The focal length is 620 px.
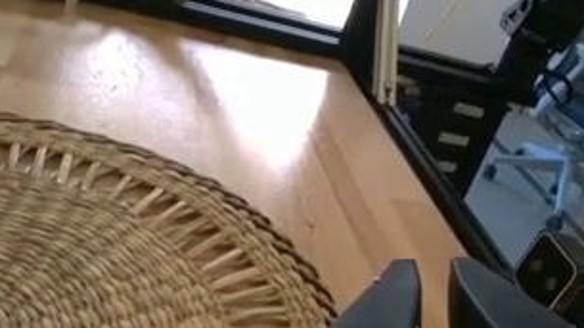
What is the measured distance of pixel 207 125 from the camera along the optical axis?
19.29 inches

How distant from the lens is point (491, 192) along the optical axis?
94.09 inches

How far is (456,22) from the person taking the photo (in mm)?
2800

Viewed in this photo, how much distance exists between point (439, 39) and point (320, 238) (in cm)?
261.5

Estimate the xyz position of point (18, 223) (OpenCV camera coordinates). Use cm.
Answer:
(-13.8, 3.1, 33.2)

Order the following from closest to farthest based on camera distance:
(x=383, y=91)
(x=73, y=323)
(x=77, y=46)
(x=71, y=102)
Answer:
(x=73, y=323) → (x=71, y=102) → (x=77, y=46) → (x=383, y=91)

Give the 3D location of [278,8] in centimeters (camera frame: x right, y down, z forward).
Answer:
(-1.3, -18.0, 73.5)

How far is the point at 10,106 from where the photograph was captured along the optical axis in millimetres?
430

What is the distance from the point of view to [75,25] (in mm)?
580

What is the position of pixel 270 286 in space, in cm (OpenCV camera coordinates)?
(-1.1, 6.7, 34.1)

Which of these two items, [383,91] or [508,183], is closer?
[383,91]

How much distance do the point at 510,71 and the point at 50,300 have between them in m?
0.666

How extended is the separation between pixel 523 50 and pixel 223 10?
385mm

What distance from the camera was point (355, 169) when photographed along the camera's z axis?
0.505 metres

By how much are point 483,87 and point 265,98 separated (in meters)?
0.345

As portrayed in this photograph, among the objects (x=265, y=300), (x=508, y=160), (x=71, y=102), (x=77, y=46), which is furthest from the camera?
(x=508, y=160)

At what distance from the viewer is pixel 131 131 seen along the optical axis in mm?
449

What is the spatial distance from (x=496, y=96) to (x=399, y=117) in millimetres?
234

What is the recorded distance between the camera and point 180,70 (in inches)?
22.33

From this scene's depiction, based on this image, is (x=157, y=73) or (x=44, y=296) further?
(x=157, y=73)

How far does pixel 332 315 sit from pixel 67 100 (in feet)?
0.826

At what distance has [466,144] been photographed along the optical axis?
808 millimetres

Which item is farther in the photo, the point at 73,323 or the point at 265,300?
the point at 265,300
